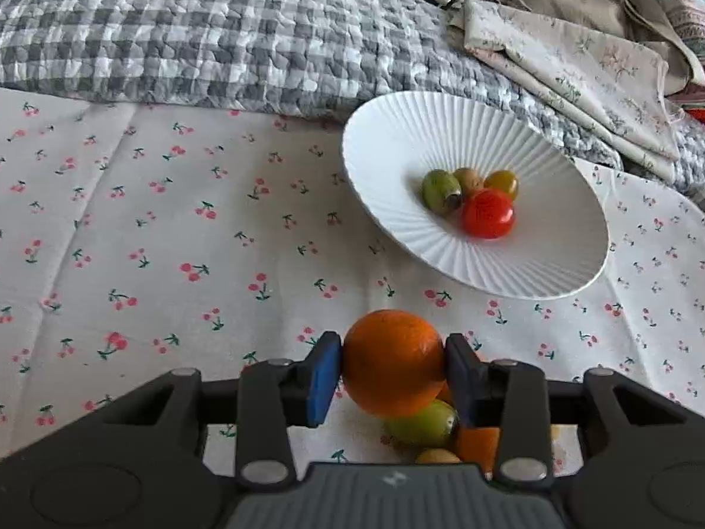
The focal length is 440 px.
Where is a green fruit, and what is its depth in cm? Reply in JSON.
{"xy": [440, 187], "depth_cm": 31.5}
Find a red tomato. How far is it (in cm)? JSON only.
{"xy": [489, 211], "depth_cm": 30.8}
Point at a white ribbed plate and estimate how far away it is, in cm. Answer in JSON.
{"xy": [398, 136], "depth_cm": 34.3}
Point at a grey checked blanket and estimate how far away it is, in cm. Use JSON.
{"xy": [223, 16], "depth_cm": 33.2}
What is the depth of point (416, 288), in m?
0.281
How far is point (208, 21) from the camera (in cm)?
32.6
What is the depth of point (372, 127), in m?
0.326
